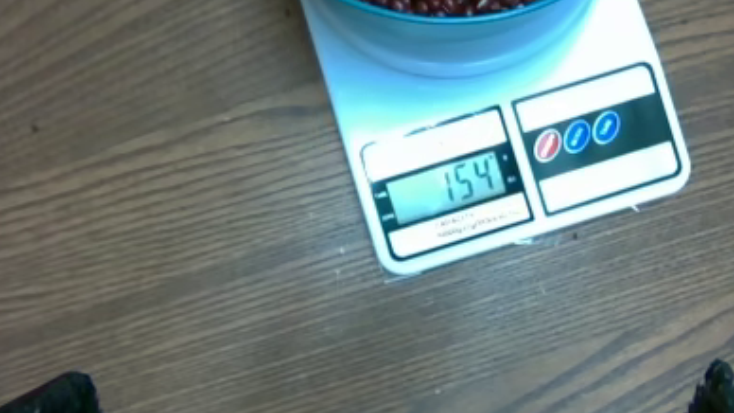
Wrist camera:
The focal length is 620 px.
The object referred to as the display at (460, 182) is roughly 5 cm long.
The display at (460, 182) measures 2 cm across.
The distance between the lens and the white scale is 28 cm.
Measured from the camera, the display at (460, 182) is 28 cm away.
